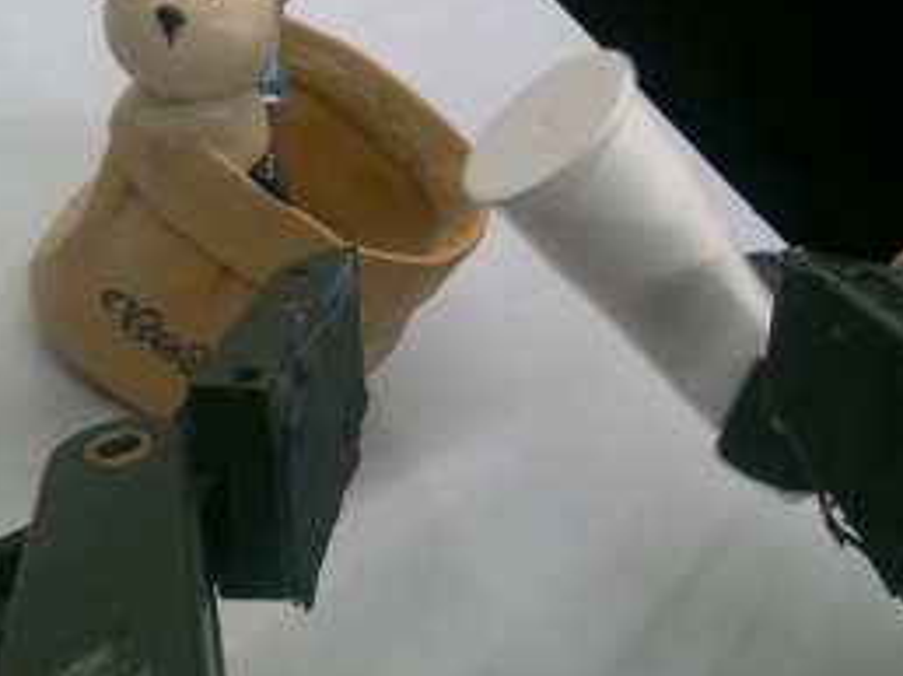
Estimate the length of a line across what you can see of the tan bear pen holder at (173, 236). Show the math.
Physical size ≈ 9.7 cm
Opposite edges: (119, 396), (381, 68)
Size in the image = √((381 − 119)² + (396 − 68)²) = 420 px
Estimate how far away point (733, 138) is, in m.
1.11
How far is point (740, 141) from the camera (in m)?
1.11
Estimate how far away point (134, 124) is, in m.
0.14
